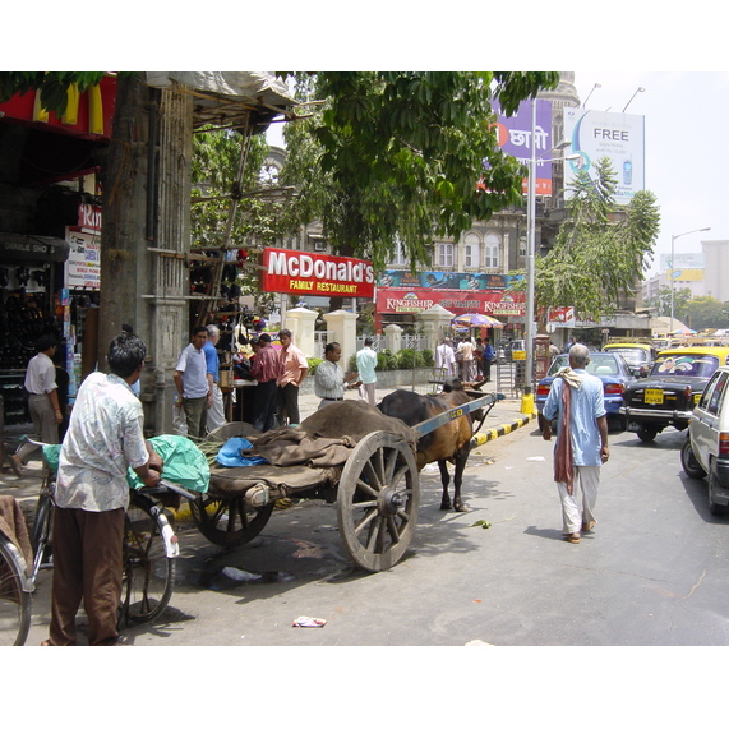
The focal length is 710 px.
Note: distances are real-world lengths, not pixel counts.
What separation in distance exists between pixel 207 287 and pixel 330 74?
3675mm

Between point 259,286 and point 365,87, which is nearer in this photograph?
point 365,87

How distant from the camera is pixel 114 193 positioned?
7261 millimetres

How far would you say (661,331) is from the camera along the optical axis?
211 ft

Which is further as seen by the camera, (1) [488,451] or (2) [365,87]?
(1) [488,451]

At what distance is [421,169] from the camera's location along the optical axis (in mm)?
8382

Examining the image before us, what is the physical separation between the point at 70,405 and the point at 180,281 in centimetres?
394

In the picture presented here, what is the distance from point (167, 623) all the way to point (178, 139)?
540 cm

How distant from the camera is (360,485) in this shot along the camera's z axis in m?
5.20

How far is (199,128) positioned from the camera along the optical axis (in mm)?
9852

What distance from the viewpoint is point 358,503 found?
5.17 metres

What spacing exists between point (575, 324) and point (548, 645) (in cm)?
3952

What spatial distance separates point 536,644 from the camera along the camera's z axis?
422 cm

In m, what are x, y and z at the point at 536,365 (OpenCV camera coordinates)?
(5.29, 0.04, 21.66)

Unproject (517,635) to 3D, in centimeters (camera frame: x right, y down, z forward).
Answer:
(94, 167, 436)

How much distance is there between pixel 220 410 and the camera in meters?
9.63

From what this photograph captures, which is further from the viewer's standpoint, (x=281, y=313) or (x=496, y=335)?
(x=496, y=335)

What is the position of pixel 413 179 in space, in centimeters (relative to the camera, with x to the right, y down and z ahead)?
(57, -216, 824)

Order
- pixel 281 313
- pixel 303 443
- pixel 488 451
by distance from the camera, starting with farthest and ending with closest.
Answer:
pixel 281 313 > pixel 488 451 > pixel 303 443

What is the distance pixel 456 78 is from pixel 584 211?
29.4 m

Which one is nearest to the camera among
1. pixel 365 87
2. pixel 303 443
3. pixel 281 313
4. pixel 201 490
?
pixel 201 490

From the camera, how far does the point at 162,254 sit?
7813 mm

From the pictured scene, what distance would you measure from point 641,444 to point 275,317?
19.8m
